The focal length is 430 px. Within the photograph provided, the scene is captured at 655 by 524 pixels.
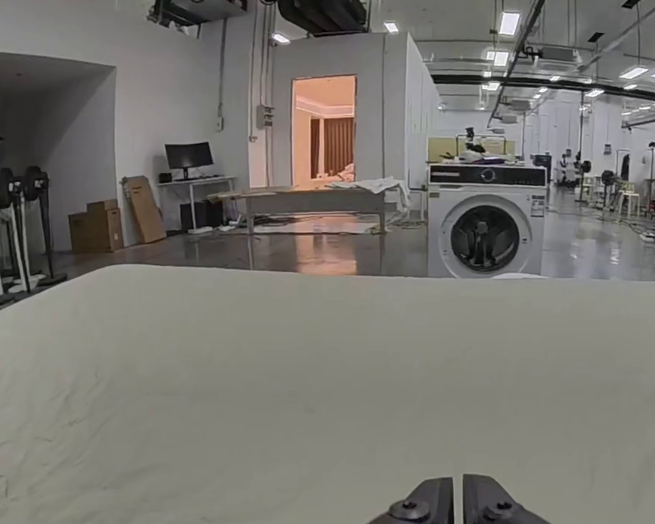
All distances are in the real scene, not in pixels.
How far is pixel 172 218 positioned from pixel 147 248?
100.6 centimetres

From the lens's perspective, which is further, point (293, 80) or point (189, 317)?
point (293, 80)

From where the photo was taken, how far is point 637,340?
0.54 metres

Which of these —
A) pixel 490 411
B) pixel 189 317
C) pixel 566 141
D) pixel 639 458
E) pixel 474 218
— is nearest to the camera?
pixel 639 458

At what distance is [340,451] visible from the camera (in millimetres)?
400

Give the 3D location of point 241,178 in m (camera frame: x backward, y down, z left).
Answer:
(-6.979, -1.351, 1.454)

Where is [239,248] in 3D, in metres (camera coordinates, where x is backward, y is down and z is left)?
(-4.973, -0.166, 1.035)

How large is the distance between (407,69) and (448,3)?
9.499 feet

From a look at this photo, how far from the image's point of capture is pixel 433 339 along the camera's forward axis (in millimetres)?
645

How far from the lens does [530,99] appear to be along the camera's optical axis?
7.04 metres

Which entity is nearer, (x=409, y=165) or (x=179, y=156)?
(x=179, y=156)

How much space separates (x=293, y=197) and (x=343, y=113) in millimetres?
5603

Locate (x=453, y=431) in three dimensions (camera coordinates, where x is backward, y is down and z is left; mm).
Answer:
(-406, 178, -124)

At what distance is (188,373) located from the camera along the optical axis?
23.66 inches

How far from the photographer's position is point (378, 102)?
6.84m

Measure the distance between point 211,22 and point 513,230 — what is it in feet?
21.95

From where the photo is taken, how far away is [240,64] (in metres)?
6.62

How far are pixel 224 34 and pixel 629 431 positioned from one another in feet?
25.19

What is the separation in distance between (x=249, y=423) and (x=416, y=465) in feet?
0.66

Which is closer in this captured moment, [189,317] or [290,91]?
[189,317]

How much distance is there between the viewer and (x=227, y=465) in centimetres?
39.4

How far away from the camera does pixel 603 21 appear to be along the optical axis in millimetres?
6838

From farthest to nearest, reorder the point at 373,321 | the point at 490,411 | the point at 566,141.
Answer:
1. the point at 566,141
2. the point at 373,321
3. the point at 490,411
